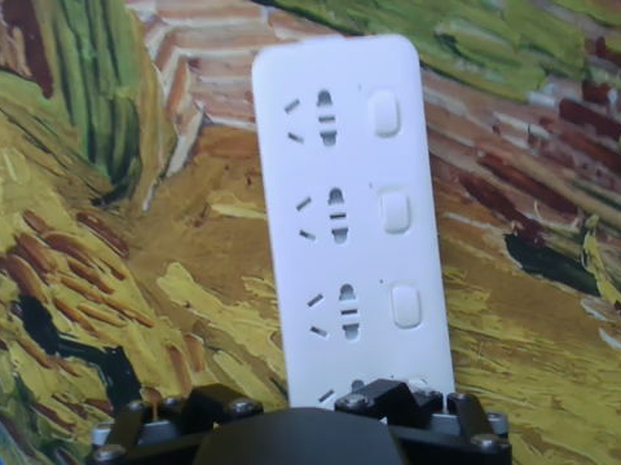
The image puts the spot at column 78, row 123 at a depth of 26.5 cm.
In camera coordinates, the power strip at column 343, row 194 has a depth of 24.7 cm.
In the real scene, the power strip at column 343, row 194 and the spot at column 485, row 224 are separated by 7.9 cm, point to point.
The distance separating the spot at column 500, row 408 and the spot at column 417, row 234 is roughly 10.2 cm.
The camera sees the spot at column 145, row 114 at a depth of 26.7 cm.
